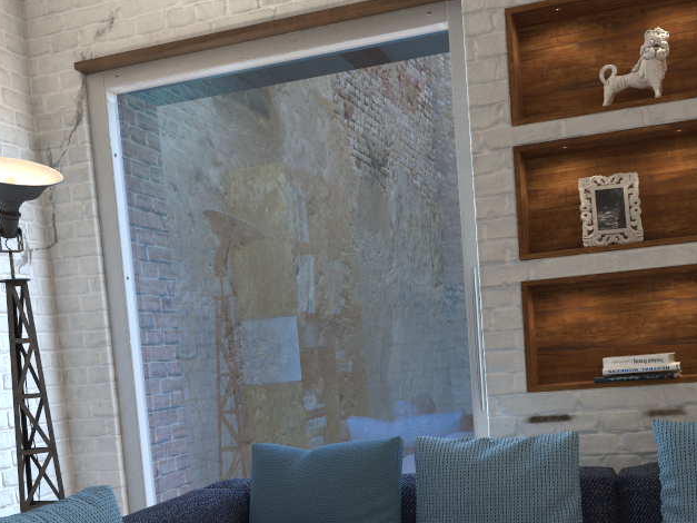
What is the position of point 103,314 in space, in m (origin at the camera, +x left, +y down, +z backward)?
(1.01, 0.21, -3.99)

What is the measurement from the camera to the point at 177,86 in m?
4.05

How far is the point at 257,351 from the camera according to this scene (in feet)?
12.7

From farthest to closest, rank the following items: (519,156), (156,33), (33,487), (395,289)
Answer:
(156,33)
(395,289)
(519,156)
(33,487)

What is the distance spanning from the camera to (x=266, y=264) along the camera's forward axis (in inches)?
153

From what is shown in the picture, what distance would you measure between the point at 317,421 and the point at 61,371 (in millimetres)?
1127

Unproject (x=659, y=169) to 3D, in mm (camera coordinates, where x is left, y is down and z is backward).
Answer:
(-1030, -290, -3382)

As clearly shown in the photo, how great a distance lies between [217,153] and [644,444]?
1.98m

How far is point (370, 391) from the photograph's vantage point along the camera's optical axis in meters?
3.73

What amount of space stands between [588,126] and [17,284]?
1938 mm

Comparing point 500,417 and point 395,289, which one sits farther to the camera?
point 395,289

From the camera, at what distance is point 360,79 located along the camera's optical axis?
12.5ft

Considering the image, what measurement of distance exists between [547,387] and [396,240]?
33.1 inches

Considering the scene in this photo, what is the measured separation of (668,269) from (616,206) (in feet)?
0.95

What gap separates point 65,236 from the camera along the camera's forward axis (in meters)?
4.06

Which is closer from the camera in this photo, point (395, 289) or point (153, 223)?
point (395, 289)

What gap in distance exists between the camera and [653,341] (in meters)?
3.34

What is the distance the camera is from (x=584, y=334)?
3.41 meters

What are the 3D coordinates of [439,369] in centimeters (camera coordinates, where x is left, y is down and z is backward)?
(-34, 41, -365)

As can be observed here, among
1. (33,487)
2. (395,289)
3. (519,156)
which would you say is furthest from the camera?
(395,289)

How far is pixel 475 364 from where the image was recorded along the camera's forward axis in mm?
3555

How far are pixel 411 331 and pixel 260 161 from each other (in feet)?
2.94
